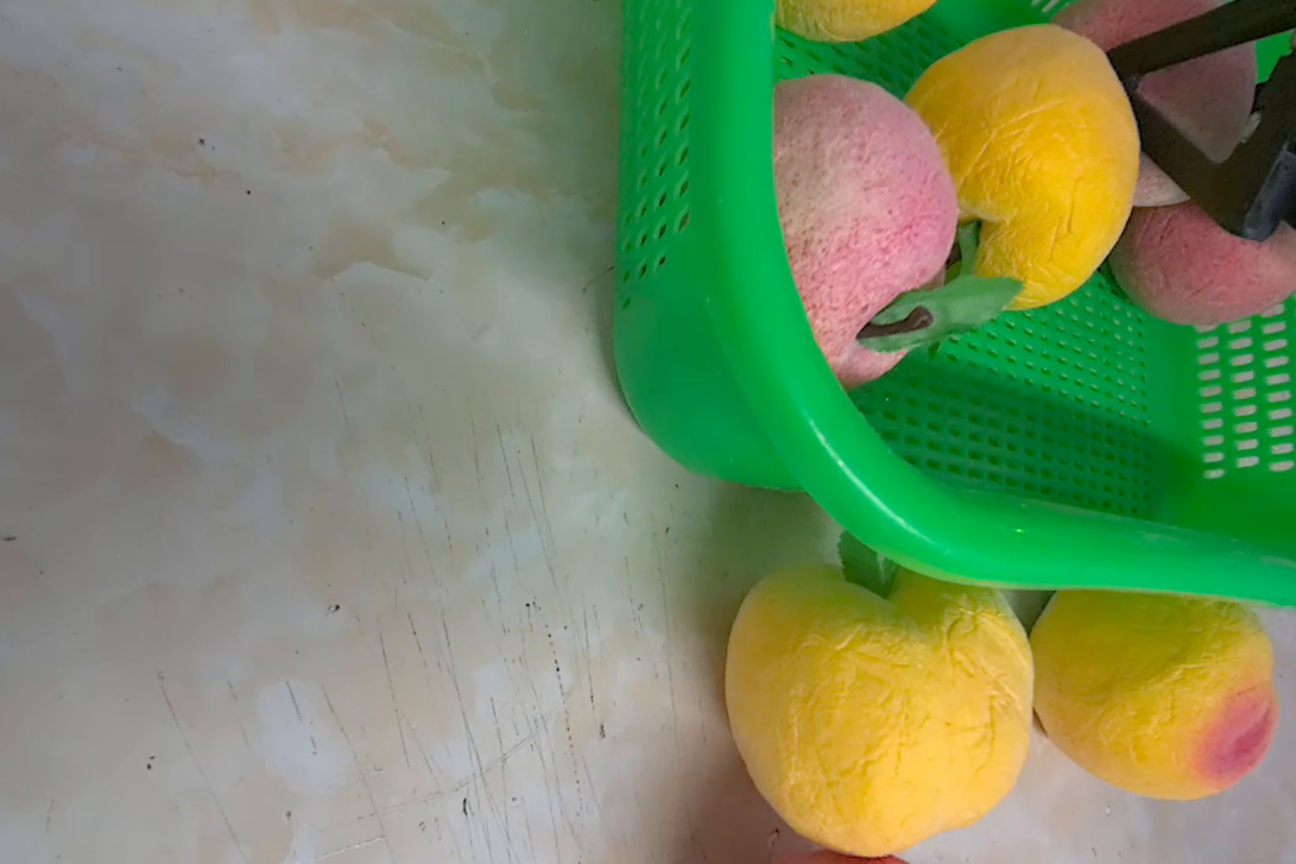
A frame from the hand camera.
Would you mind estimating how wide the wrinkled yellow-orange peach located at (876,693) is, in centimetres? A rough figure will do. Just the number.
7
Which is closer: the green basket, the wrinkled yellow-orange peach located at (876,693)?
wrinkled yellow-orange peach
